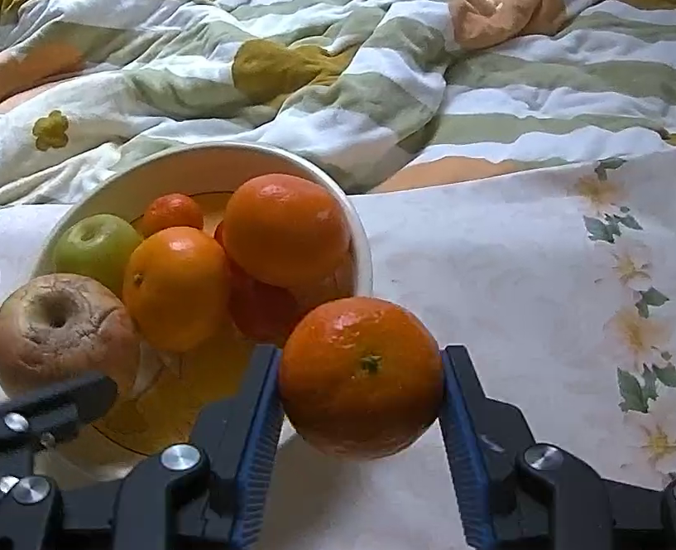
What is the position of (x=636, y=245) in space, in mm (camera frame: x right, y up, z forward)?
(169, 14, 253)

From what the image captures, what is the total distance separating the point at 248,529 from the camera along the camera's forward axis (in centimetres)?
7.2

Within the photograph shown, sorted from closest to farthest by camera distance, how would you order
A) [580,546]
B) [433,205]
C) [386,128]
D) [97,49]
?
[580,546] < [433,205] < [386,128] < [97,49]

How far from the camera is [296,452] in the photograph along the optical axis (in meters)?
0.224

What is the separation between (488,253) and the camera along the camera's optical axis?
0.267 meters

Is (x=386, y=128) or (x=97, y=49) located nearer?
(x=386, y=128)

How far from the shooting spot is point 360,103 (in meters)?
0.520

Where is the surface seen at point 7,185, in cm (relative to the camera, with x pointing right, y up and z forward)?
(-49.6, 12.3, 63.7)

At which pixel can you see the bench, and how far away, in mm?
[563,297], 245 mm

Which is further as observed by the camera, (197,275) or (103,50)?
(103,50)

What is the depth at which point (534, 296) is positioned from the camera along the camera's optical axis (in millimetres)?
249

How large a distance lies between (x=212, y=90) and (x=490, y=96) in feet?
1.230

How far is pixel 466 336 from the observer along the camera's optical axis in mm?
243

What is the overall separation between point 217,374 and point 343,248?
8.9 centimetres

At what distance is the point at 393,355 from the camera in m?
0.102

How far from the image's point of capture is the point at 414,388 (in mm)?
101

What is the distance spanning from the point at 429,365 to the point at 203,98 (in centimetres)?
63.7

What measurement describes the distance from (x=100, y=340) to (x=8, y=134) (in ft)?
2.155
